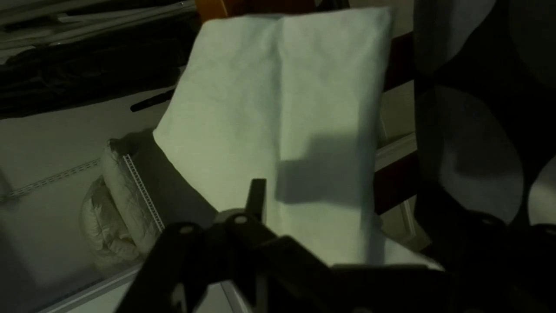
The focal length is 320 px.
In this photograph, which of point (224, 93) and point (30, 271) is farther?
point (30, 271)

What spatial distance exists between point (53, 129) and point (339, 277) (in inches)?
68.28

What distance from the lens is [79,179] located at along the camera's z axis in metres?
1.53

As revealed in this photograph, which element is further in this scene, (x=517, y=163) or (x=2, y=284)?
(x=2, y=284)

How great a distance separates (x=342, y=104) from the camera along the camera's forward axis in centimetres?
14.6

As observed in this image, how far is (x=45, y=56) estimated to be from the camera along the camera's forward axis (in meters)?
0.99

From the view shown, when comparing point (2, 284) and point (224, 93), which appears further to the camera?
point (2, 284)

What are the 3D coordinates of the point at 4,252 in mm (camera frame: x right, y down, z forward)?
(-1272, 436, 1472)

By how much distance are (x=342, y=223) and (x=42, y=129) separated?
169.7 cm

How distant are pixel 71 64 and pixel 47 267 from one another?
3.600ft

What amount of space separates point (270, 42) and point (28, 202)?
1.77 m

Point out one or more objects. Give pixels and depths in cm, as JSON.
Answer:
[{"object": "white pillowcase", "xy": [278, 117], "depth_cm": 16.3}, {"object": "bedspread", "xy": [482, 143], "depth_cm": 18.6}, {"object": "bed rails", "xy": [396, 182], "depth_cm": 27.6}]

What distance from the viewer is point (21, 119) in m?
1.40

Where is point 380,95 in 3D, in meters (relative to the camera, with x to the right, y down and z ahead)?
(0.045, -0.028, 0.144)

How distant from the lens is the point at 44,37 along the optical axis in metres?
1.21

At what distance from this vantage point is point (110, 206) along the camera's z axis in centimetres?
122.9

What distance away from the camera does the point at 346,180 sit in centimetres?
15.1

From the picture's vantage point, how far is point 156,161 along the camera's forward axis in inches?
56.23
